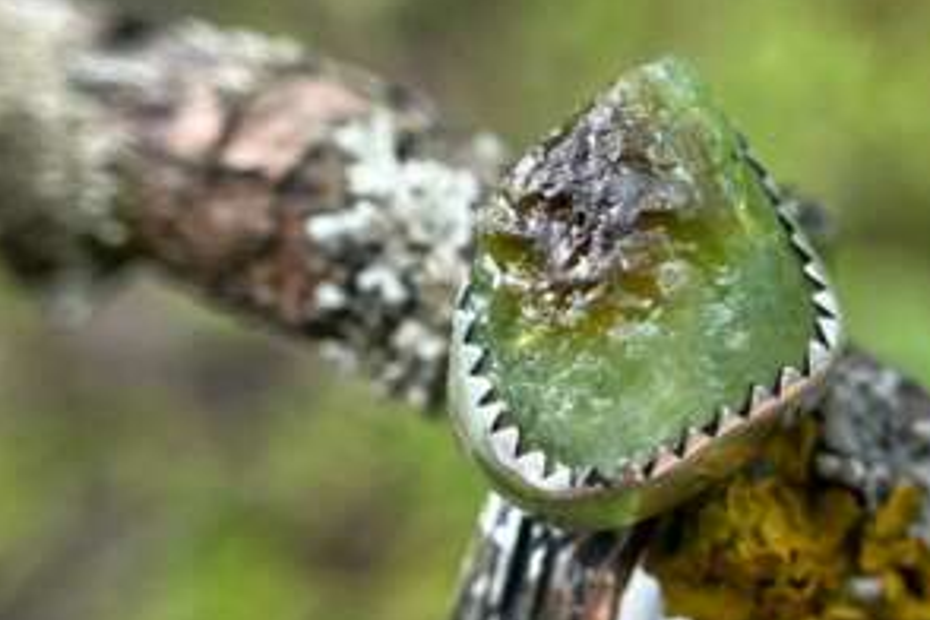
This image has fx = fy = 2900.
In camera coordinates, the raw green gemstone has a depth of 0.10 m.
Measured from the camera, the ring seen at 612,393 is 0.10 m away.
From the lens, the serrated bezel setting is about 0.10 m away.
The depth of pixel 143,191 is 0.12 m.
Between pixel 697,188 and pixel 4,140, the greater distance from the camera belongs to pixel 4,140.
